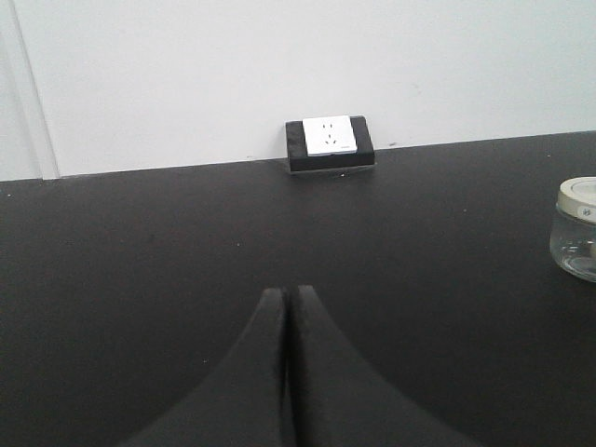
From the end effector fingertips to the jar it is 15.2 inches.
